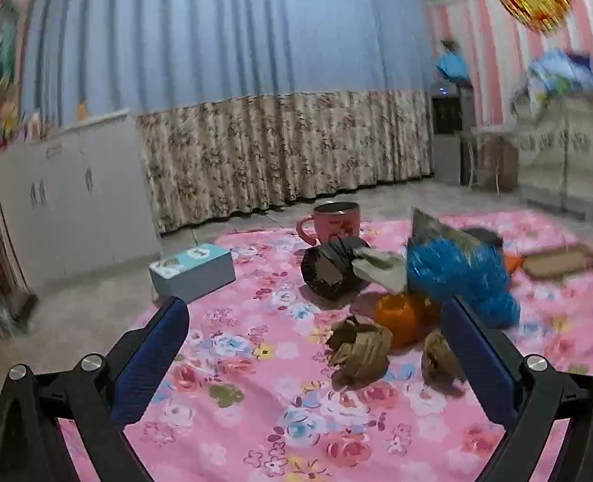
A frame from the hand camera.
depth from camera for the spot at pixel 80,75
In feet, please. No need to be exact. 5 feet
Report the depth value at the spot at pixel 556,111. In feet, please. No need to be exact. 5 feet
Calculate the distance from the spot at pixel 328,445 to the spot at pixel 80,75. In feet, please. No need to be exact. 8 feet
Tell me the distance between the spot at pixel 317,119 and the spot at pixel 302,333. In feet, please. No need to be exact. 8 feet
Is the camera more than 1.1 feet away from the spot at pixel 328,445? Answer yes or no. no
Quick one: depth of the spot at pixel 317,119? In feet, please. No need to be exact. 8 feet
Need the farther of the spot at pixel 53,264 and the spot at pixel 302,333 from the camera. the spot at pixel 53,264
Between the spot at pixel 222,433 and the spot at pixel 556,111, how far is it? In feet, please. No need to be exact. 8 feet
